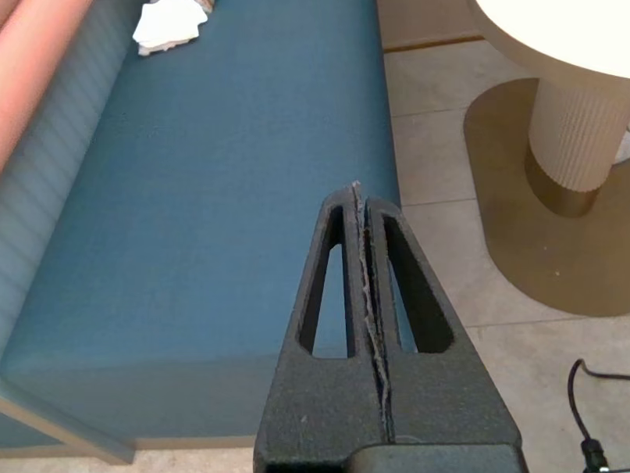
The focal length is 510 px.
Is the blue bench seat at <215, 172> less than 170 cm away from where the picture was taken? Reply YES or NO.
YES
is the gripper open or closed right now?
The gripper is closed, with its two fingers together.
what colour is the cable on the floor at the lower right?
Black
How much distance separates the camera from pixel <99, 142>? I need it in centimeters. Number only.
91
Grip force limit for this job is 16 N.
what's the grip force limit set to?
The grip force limit is 16 N.
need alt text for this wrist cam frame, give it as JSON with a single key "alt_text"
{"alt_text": "Black gripper above a padded bench seat, with a round-topped pedestal table on a tiled floor to the right"}
